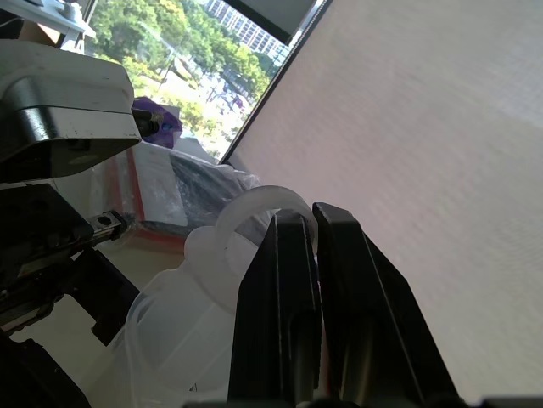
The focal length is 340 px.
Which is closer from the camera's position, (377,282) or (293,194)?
(377,282)

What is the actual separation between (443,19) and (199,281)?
0.816 m

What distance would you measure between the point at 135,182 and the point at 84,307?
0.282m

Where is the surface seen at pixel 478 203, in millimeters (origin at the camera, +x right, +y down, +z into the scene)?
(403, 1, 632)

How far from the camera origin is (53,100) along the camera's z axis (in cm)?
8.8

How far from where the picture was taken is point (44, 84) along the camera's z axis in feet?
0.287

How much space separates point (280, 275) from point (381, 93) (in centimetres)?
77.7

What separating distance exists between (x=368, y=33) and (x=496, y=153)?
0.397 m

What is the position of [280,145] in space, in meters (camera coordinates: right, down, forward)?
(0.033, -0.155, 0.906)

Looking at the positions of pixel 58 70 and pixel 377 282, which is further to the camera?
pixel 58 70

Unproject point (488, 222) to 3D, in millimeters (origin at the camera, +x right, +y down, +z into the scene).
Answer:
(413, 36, 620)

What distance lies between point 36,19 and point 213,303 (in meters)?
1.138

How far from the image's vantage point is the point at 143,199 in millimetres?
399

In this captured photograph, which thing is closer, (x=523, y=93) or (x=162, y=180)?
(x=162, y=180)

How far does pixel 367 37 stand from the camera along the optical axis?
784mm

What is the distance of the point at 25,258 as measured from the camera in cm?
11.4

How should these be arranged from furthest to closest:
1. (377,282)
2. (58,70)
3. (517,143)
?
(517,143) → (58,70) → (377,282)

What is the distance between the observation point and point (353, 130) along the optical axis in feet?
2.577

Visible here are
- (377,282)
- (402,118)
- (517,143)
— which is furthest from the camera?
(402,118)

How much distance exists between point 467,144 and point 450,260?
230mm

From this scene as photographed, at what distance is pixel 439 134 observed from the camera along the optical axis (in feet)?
2.235

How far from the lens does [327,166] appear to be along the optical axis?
2.694ft

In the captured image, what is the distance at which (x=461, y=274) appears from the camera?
641mm
